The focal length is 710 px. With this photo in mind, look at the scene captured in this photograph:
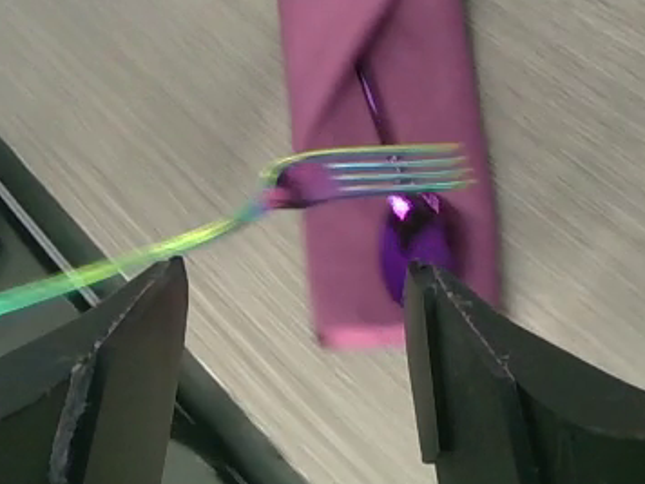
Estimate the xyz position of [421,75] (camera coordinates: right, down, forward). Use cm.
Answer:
(4.2, -7.0, 29.6)

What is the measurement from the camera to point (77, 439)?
0.268 ft

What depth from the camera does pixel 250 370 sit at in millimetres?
372

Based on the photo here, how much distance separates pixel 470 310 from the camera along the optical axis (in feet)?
0.368

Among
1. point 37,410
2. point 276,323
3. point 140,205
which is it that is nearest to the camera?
point 37,410

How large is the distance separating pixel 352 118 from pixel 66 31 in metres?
0.202

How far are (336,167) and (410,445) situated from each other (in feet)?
0.435

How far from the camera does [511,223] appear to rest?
0.986 feet

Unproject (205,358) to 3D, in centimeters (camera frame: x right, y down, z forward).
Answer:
(-6.3, 6.2, 38.5)

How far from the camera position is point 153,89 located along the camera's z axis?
0.382m

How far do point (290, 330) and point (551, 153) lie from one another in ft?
0.499

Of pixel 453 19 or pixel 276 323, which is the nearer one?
pixel 453 19

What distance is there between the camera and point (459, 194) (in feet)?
0.973

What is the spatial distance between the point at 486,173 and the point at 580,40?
64mm

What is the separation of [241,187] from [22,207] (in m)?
0.168

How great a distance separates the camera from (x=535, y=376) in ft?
0.281

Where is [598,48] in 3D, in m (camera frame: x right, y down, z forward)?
(0.109, -0.077, 0.276)

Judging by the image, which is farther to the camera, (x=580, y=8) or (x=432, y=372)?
(x=580, y=8)

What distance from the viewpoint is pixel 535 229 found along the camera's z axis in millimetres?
297

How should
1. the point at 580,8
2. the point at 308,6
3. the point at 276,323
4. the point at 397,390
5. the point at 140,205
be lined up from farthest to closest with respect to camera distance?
1. the point at 140,205
2. the point at 276,323
3. the point at 397,390
4. the point at 308,6
5. the point at 580,8

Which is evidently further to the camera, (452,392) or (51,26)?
(51,26)

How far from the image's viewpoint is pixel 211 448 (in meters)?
0.399

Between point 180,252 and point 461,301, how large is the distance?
0.945 ft
